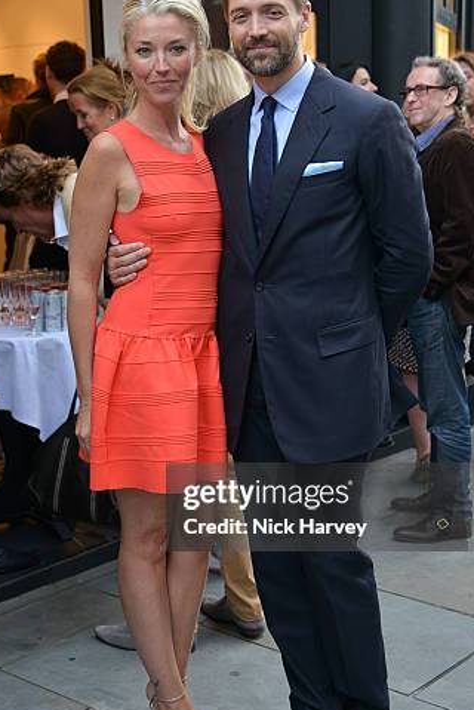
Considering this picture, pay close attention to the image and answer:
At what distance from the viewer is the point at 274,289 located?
2.67m

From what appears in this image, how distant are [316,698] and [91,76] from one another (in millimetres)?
2934

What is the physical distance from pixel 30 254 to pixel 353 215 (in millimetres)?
2972

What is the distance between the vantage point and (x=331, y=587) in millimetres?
2807

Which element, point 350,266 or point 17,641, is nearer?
point 350,266

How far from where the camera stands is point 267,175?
269 centimetres

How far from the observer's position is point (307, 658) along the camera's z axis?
292cm

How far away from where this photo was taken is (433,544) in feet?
15.5

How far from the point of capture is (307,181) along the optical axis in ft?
8.56

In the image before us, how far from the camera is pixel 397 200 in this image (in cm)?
264

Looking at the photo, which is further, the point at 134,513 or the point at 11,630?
the point at 11,630

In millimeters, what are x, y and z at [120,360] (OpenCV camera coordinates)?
(-296, 15, 2767)

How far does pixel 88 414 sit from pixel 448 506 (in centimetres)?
249

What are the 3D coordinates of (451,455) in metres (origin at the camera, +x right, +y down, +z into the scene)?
(0.95, 0.45, 4.85)

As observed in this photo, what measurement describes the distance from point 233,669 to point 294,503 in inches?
37.2

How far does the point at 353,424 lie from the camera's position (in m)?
2.72

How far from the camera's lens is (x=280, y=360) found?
2695 mm

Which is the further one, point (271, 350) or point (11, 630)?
point (11, 630)

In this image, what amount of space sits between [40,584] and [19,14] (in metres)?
7.18

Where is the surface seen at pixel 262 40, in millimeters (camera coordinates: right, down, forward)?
(63, -760, 2631)

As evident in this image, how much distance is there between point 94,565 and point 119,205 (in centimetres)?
214
